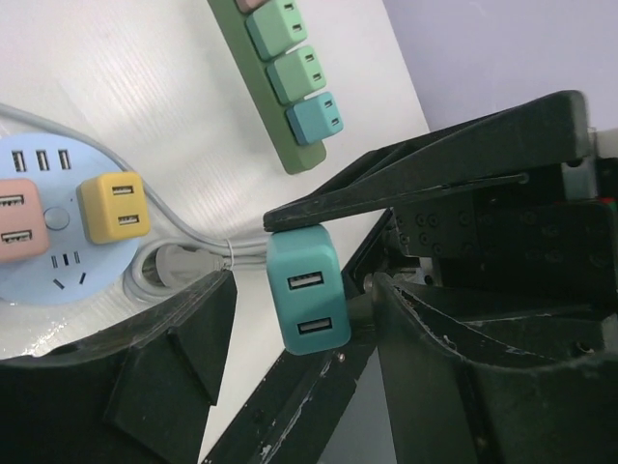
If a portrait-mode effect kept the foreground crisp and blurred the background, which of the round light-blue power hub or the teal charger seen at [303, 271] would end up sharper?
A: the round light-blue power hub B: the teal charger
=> B
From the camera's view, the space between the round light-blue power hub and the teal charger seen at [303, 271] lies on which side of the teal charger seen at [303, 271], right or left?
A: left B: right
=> A
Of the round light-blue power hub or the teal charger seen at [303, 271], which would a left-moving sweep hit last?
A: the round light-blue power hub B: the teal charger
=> A
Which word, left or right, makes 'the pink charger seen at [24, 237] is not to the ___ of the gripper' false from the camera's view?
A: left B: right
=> A
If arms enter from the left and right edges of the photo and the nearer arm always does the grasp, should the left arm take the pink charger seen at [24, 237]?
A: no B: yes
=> B
